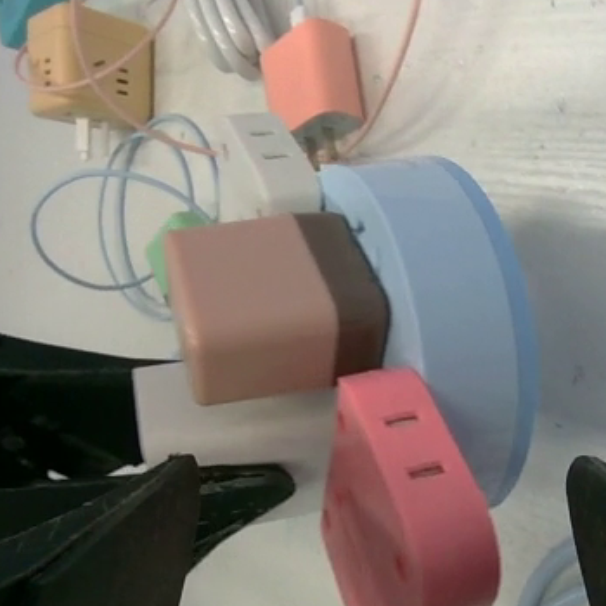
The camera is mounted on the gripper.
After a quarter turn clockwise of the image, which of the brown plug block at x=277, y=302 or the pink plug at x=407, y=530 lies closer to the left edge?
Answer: the pink plug
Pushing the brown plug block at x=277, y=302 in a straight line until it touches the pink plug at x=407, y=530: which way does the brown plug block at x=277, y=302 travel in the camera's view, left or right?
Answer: right
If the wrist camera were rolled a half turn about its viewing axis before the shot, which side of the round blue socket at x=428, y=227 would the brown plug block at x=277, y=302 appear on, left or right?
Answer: right
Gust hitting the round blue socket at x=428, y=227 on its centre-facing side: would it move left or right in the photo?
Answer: right
